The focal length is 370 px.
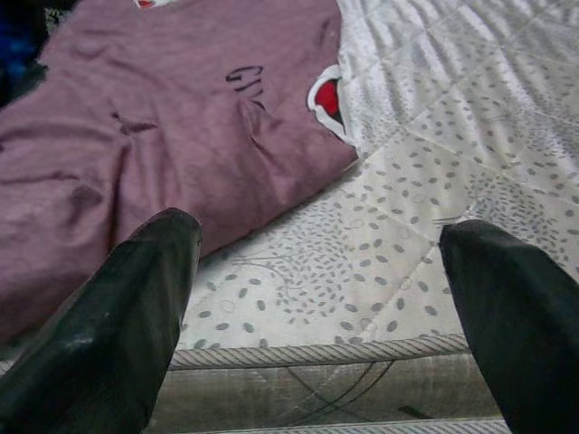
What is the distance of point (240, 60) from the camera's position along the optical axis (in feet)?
1.43

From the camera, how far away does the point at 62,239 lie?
214 mm

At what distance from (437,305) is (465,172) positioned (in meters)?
0.13

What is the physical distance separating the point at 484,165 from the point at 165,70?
35.4 cm

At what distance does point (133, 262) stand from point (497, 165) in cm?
33.7

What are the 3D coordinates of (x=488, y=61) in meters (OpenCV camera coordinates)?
(0.232, -0.179, 0.428)

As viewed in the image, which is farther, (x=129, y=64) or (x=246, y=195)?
(x=129, y=64)

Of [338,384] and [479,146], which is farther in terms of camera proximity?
[479,146]

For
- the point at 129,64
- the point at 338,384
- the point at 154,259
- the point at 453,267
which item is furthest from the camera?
the point at 129,64

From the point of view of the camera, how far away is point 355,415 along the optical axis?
24.5cm

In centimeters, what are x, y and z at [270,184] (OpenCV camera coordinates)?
(-1.4, -2.2, 27.7)

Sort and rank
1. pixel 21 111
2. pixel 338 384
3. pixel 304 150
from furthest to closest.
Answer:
pixel 21 111 → pixel 304 150 → pixel 338 384

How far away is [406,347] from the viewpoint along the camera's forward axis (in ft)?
0.75

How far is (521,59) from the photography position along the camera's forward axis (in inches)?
16.69

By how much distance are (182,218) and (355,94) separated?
1.163ft

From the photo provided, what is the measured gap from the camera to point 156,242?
0.246ft

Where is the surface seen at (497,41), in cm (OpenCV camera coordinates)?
(25.7, -21.4, 45.4)

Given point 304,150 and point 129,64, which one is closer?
point 304,150

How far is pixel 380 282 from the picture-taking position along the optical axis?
258mm

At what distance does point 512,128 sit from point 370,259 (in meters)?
0.21

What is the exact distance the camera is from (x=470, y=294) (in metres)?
0.09

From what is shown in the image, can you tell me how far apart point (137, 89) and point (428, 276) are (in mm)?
353

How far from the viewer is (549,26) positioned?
0.47 metres
